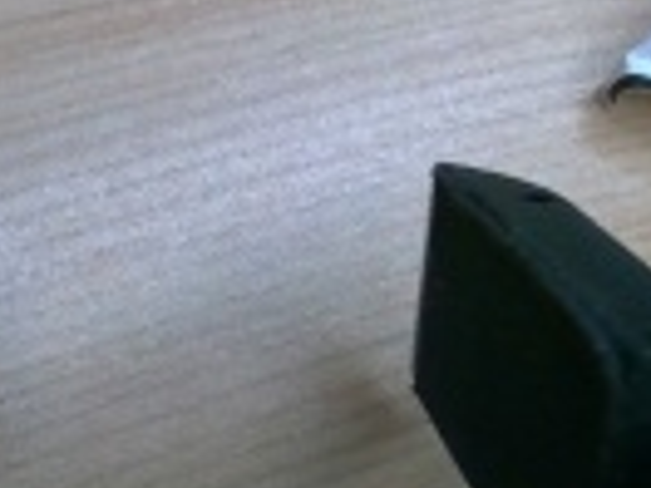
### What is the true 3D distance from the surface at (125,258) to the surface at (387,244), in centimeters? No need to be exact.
I'd say 3 centimeters.

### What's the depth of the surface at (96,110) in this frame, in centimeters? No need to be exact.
12 centimeters from the camera.

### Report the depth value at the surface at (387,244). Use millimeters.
128 millimeters or so.

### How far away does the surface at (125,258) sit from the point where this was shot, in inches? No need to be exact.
Its depth is about 5 inches.

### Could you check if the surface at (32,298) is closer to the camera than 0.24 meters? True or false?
true

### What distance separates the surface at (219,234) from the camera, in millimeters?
That's 122 millimeters.

